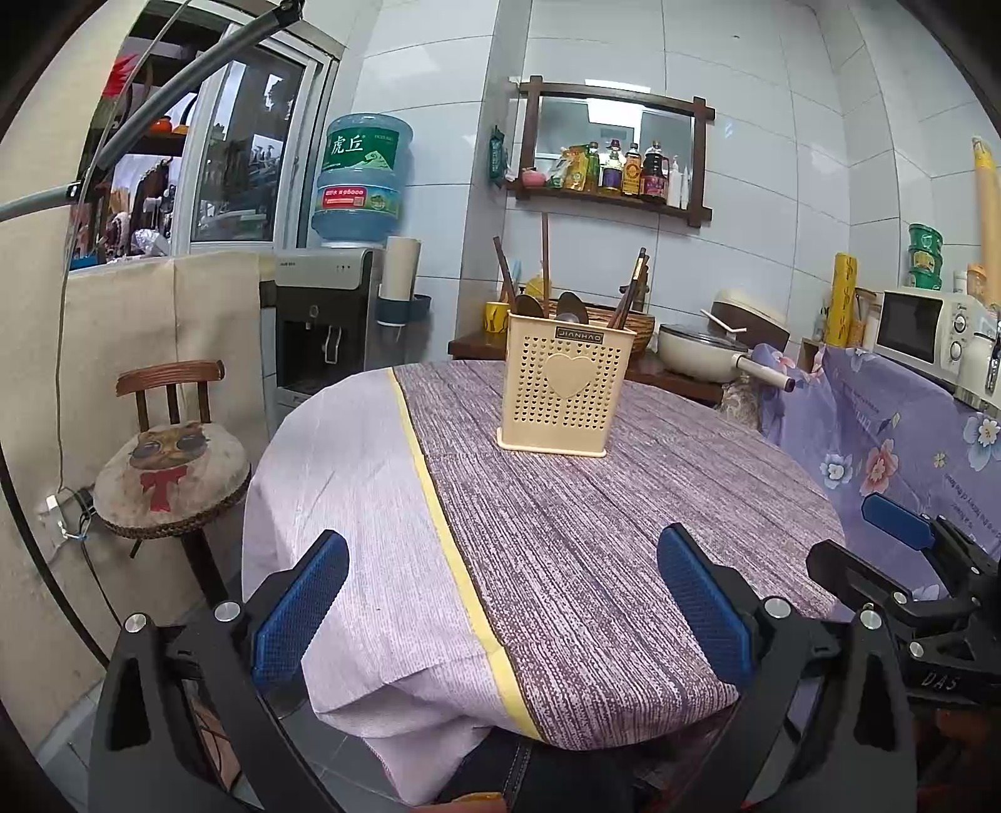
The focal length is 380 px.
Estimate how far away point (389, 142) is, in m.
0.794
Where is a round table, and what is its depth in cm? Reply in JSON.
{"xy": [595, 532], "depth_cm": 30.5}
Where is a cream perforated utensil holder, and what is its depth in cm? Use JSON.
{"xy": [564, 385], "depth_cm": 41.1}
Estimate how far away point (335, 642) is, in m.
0.188
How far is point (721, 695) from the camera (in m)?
0.157
